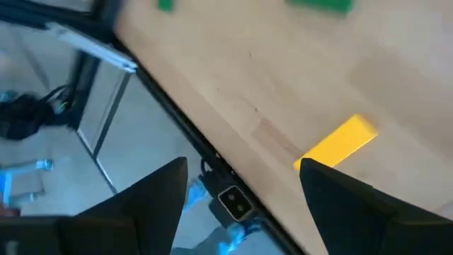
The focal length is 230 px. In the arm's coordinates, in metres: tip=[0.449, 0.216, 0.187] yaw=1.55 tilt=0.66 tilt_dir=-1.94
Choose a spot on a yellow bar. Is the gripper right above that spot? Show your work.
Yellow bar: pixel (336, 144)
Where the gripper would land: (332, 122)
Gap right in the image ≈ 0.008 m
Gap up in the image ≈ -0.022 m
Image right, in the arm's axes = (cos(yaw), sin(yaw)) = (cos(1.55), sin(1.55)) = (0.021, 1.000)
Image up, in the arm's axes = (-sin(yaw), cos(yaw)) = (-1.000, 0.021)
Move = gap right × image right + gap up × image up = 0.008 × (0.021, 1.000) + (-0.022) × (-1.000, 0.021) = (0.022, 0.008) m
New position = tip + move = (0.449, 0.216) + (0.022, 0.008) = (0.471, 0.224) m
Length of the move = √(0.022² + 0.008²) = 0.023 m
Lined up (within 0.02 m)? 0.023 ≥ 0.02, so no
